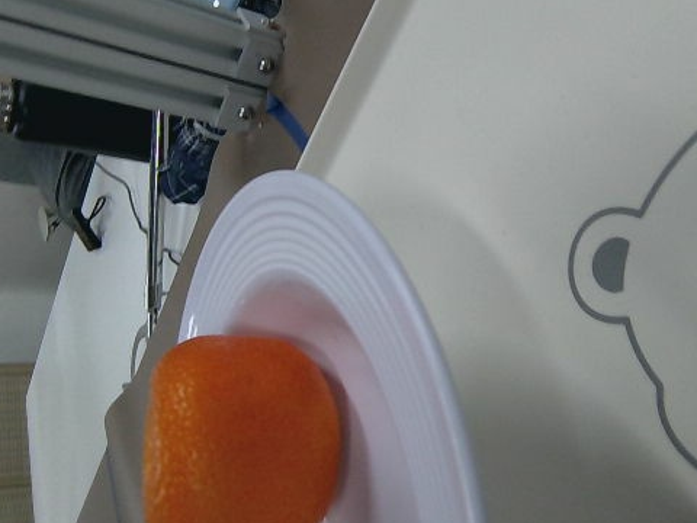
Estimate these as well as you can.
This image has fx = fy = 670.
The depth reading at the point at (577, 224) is 21.5 centimeters.
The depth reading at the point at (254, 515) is 19.3 centimeters.
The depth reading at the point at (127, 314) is 101.6 centimeters.
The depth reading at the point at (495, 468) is 23.6 centimeters.
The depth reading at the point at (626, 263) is 19.9 centimeters.
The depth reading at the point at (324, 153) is 34.5 centimeters.
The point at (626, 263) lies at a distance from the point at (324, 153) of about 18.4 centimeters.
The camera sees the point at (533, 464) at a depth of 22.2 centimeters.
